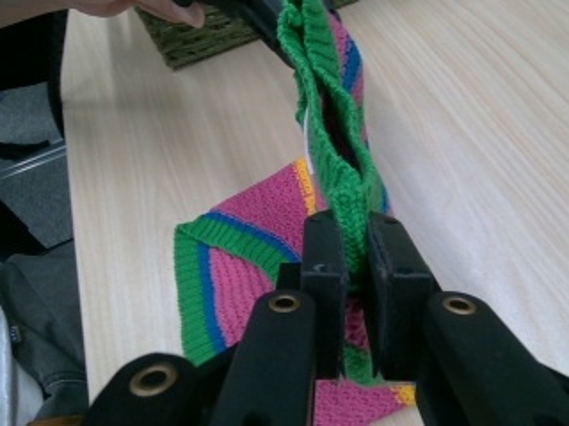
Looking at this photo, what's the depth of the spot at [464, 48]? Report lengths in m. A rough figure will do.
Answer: 0.31 m.
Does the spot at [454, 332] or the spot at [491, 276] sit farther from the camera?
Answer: The spot at [491, 276].
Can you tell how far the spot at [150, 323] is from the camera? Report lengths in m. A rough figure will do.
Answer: 0.25 m.
